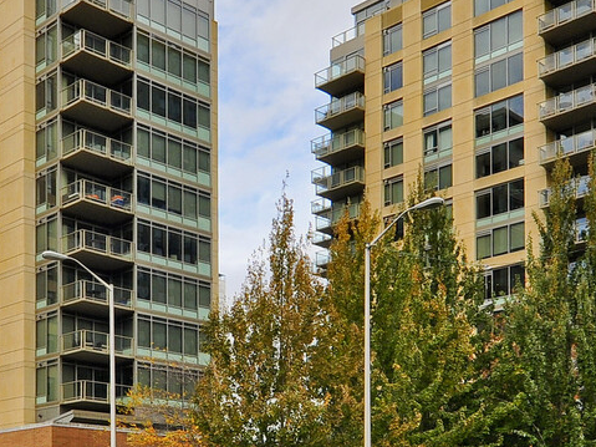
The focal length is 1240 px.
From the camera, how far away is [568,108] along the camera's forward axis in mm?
70862

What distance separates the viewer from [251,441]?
37.8m

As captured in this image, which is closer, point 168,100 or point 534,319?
point 534,319

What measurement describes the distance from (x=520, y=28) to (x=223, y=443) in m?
44.4

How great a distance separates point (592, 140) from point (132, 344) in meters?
27.7

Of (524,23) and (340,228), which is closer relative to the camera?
(340,228)

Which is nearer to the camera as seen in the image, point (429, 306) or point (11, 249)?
point (429, 306)

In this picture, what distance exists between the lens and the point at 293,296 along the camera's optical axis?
130ft

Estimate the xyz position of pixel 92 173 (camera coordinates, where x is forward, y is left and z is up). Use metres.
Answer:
(67.25, 11.23, 2.71)

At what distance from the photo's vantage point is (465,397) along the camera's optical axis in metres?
41.5

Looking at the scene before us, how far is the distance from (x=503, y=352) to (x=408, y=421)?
5.16m

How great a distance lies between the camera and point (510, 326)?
4212cm

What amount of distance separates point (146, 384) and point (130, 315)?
3.82 m

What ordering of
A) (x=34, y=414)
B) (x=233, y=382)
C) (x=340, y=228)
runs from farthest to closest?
(x=34, y=414) > (x=340, y=228) > (x=233, y=382)

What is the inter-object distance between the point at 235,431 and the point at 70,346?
91.6 ft

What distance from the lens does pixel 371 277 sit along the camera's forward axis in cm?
4243

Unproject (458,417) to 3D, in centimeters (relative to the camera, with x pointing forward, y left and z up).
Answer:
(4061, -511, -621)

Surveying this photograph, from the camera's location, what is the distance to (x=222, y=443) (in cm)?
3767

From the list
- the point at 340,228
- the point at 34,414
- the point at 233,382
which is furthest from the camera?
the point at 34,414

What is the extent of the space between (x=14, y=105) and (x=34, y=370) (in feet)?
47.8

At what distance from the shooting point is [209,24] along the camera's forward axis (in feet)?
241

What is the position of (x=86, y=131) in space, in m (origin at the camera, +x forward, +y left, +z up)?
(65.01, 11.21, 4.87)

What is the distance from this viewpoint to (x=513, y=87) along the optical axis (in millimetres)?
74879
